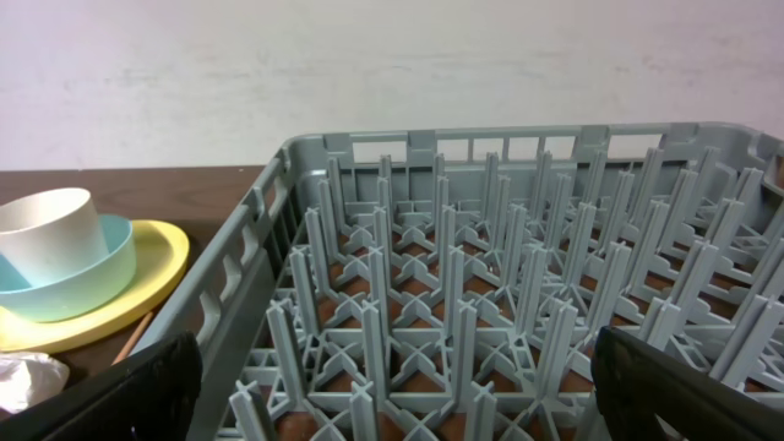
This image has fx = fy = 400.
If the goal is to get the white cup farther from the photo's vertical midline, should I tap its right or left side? Right
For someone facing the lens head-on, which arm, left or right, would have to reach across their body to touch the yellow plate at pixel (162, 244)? Left
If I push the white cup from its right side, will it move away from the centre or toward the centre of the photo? Away from the centre
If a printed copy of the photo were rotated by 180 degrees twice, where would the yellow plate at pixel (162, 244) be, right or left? Left
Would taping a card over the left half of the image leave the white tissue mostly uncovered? No
